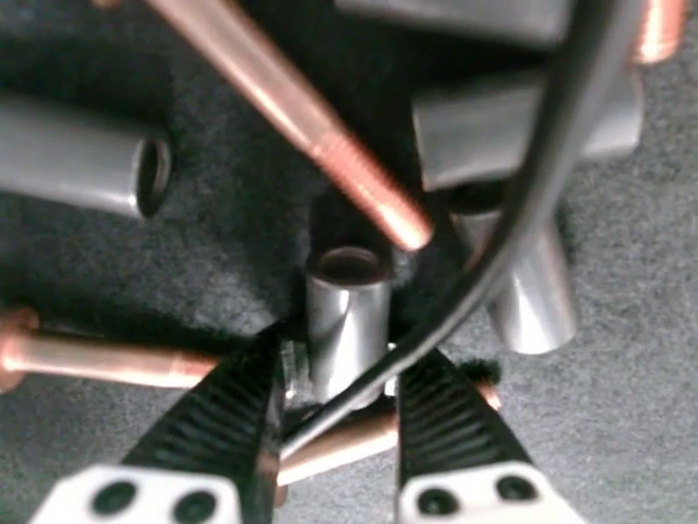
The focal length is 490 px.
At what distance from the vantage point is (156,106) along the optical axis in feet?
0.362

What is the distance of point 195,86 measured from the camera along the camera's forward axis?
108mm

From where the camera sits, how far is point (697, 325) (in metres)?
0.129

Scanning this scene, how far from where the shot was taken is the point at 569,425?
0.500 ft

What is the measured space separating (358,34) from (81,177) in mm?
67

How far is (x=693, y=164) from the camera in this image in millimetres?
109

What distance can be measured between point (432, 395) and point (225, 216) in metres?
0.065

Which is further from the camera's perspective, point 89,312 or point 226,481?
point 89,312

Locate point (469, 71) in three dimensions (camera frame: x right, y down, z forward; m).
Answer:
(0.026, -0.038, 0.104)

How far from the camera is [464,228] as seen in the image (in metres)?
0.113

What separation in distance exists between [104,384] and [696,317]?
6.58 inches

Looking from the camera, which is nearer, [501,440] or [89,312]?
[501,440]

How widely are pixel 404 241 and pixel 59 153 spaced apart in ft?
0.255

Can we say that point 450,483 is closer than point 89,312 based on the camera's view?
Yes

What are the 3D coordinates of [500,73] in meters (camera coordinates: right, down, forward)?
(0.033, -0.037, 0.103)

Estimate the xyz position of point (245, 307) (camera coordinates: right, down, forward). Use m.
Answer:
(-0.027, 0.014, 0.136)

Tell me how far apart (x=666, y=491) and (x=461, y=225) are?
0.126 meters

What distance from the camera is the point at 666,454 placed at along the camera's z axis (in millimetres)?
153

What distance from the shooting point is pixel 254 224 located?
0.406 ft

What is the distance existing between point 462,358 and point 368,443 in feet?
0.127

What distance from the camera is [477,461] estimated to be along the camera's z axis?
0.275 ft
